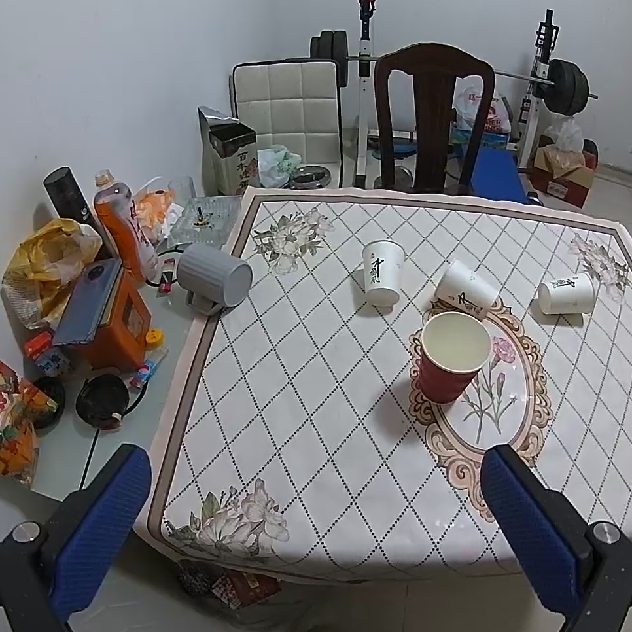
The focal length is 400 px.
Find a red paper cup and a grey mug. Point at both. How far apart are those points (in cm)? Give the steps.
Red paper cup: at (449, 362), depth ≈ 43.9 cm
Grey mug: at (216, 280), depth ≈ 58.8 cm
Difference in the image plane ≈ 32.0 cm
Depth difference = 58.8 - 43.9 = 14.9 cm
Straight-line distance = √(difference in the image plane² + depth difference²) = √(32.0² + 14.9²) = 35.3 cm
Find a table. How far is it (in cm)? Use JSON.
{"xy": [311, 409], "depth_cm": 52.5}
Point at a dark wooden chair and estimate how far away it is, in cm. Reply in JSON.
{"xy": [432, 115], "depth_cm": 117.9}
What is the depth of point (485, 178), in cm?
167.4
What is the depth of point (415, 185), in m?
1.37
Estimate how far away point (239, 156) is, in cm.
114.2
